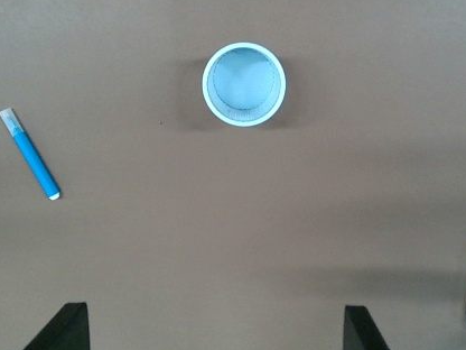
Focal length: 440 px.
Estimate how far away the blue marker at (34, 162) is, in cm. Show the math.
Physical size ≈ 13.4 cm
Edge pixels: (4, 110), (56, 199)
Size in the image = sqrt((56 - 4)^2 + (199 - 110)^2) = 103 px
Depth = focal length * physical size / size in the image = 440 * 13.4 / 103 = 57.2 cm
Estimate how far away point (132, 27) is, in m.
0.544
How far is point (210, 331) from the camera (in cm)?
65.2
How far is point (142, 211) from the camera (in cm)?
60.4
